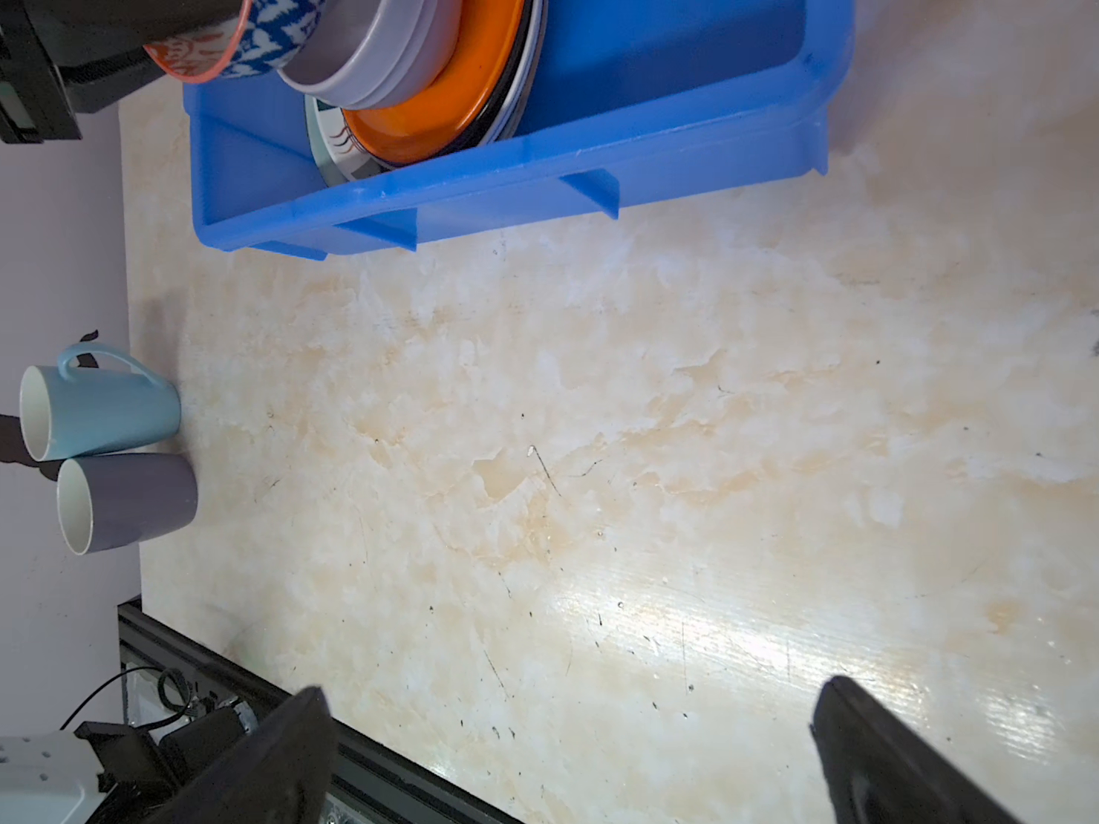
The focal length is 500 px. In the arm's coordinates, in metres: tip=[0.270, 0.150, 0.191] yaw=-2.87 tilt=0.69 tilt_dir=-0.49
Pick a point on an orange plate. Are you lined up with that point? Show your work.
Orange plate: at (408, 131)
Going straight down, the gripper lands at: (754, 527)
Offset right in the image ~ -0.182 m
Offset up in the image ~ 0.207 m
Image right, in the arm's axes = (cos(yaw), sin(yaw)) = (cos(-2.87), sin(-2.87)) = (-0.963, -0.268)
Image up, in the arm's axes = (-sin(yaw), cos(yaw)) = (0.268, -0.963)
Move = offset right * image right + offset up * image up = -0.182 * (-0.963, -0.268) + 0.207 * (0.268, -0.963) = (0.231, -0.151) m
Goal = tip + move = (0.270, 0.150) + (0.231, -0.151) = (0.501, -0.001) m
Length of the move = sqrt(0.231**2 + (-0.151)**2) = 0.276 m
Lined up (within 0.02 m)? 0.276 >= 0.02, so no
